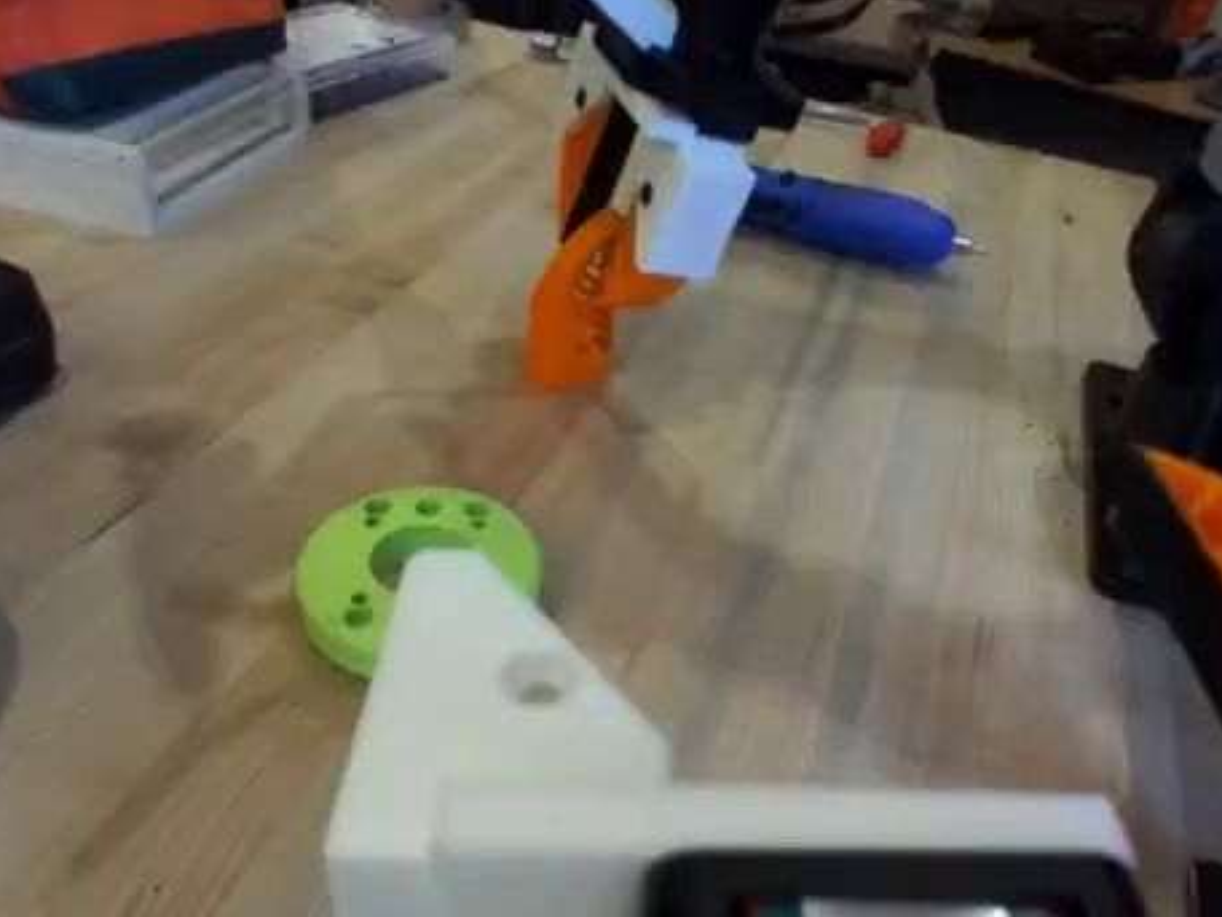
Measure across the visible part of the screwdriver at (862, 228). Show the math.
Physical size ≈ 4.7 cm
Edge pixels: (857, 259), (871, 188)
Size in the image = √((871 − 857)² + (259 − 188)²) = 72 px
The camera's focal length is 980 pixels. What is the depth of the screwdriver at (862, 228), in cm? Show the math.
Depth = focal length × physical size ÷ size in the image = 980 × 4.7 ÷ 72 = 64.0 cm
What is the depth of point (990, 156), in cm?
87.9
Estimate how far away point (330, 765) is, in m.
0.31
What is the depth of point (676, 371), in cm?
52.4
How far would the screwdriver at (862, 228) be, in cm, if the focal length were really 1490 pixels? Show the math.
Depth = focal length × physical size ÷ size in the image = 1490 × 4.7 ÷ 72 = 97.3 cm
